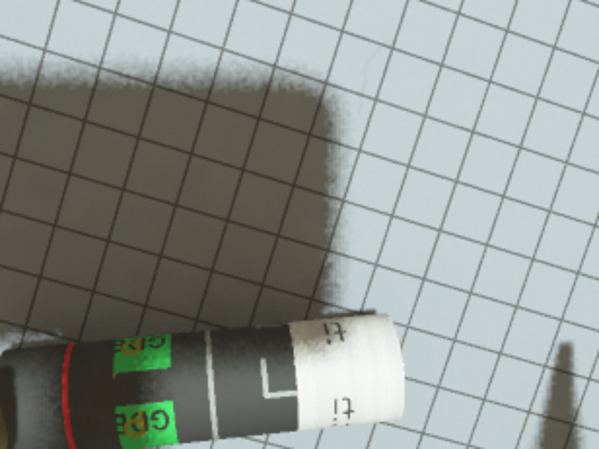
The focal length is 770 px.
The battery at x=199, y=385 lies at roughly 12.2 centimetres from the camera.
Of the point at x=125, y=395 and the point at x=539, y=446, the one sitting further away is the point at x=539, y=446.
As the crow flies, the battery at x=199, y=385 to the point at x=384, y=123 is 5.6 centimetres.
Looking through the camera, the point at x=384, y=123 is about 13.8 centimetres away.
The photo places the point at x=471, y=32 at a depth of 13.8 centimetres.
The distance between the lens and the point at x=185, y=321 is 13.9 centimetres.
